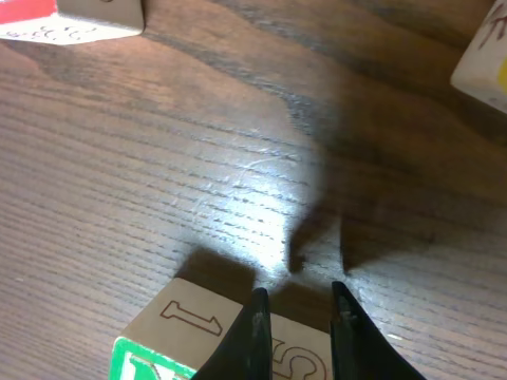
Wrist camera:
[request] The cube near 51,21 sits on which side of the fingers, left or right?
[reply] left
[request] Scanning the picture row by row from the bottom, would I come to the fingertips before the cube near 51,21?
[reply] yes
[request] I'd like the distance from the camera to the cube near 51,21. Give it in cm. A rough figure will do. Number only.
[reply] 7
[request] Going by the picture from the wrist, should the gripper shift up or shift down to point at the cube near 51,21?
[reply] up
